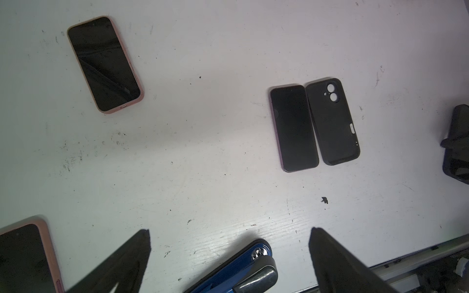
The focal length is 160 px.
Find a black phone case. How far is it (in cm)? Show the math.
Position in the image: (337, 141)
Opposite edges: (321, 81), (343, 162)
Apparent size = sqrt((343 - 321)**2 + (162 - 81)**2) = 84 px
True size ~ 15.3 cm
Distance from the camera = focal length * true size / apparent size = 160 * 15.3 / 84 = 29.1 cm
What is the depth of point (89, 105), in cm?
27.3
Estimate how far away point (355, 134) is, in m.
0.316
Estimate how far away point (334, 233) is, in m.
0.299
